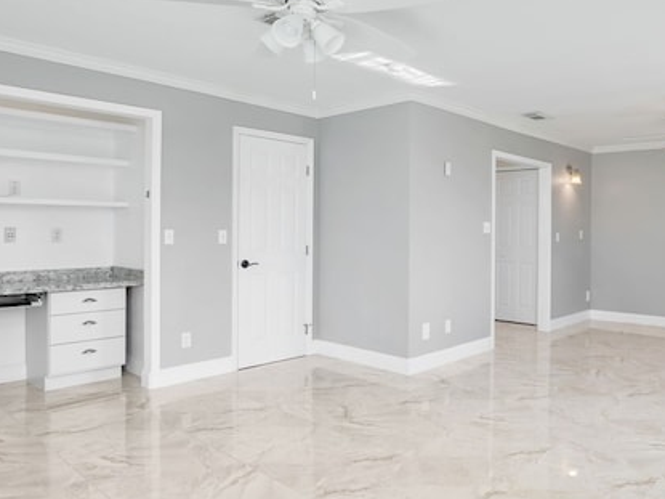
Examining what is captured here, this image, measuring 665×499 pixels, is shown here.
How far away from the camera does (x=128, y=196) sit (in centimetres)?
504

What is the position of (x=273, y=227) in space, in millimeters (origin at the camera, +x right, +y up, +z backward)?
(-530, 208, -5344)

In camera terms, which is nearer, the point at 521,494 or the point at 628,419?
the point at 521,494

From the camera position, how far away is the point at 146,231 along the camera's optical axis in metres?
4.61

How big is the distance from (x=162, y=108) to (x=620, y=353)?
15.8 ft

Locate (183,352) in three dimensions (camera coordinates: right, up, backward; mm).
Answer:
(-1175, -814, -4754)

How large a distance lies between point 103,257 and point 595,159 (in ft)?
20.4

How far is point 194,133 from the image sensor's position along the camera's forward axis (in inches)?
187

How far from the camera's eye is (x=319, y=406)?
411cm

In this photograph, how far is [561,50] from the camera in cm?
357

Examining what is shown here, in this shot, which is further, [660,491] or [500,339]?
[500,339]

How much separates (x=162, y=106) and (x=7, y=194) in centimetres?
140

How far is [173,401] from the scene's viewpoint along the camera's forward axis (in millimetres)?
4250

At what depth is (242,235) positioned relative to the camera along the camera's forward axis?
514 cm

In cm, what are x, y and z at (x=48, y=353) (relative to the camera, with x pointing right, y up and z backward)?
(-205, -76, -443)

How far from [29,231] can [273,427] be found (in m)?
2.64

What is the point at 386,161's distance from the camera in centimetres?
500

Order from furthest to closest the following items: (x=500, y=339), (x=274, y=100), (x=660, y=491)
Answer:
(x=500, y=339) > (x=274, y=100) > (x=660, y=491)

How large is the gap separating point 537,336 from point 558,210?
1.60m

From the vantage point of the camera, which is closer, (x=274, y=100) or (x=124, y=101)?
(x=124, y=101)

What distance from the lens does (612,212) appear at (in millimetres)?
7512

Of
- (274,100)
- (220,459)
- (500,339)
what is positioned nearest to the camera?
(220,459)

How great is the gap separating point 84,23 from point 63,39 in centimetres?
40
